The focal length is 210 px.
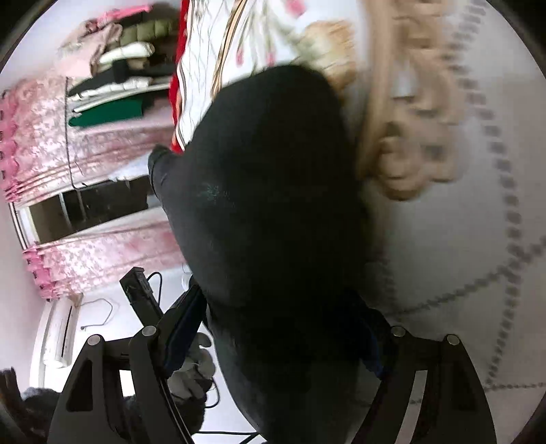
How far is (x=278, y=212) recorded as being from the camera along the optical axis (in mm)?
72

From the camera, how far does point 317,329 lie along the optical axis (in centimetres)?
8.4

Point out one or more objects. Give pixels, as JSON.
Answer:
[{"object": "tan scroll ornament", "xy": [403, 137]}, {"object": "pink patterned curtain", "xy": [51, 137]}]
